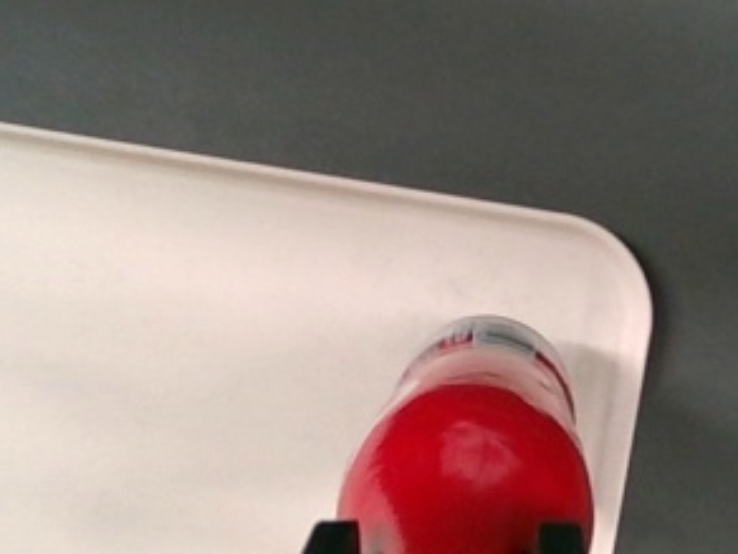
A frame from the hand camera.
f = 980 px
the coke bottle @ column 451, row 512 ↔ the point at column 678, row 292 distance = 20.3 centimeters
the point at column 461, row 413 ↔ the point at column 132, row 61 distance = 24.6 centimeters
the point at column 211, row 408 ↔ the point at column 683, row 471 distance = 17.0 centimeters
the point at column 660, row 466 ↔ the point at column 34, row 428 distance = 22.9 centimeters
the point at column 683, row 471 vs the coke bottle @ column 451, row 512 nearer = The coke bottle @ column 451, row 512
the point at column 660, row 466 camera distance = 33.1 centimeters
